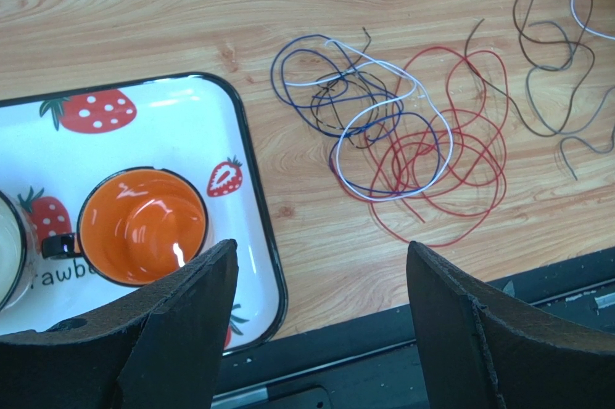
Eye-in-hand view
1. As a diptych made by cutting this image in two, which panel omits the part of the strawberry-print tray near (45, 145), left or right?
right
2. Moving sideways at a steady speed, the cup would exit the picture quickest by heading which way, left or right?
left
3. If the gripper slid straight sideways into the cup, which side of the cup, as the camera sees it, would not take the hit, left or right?
left
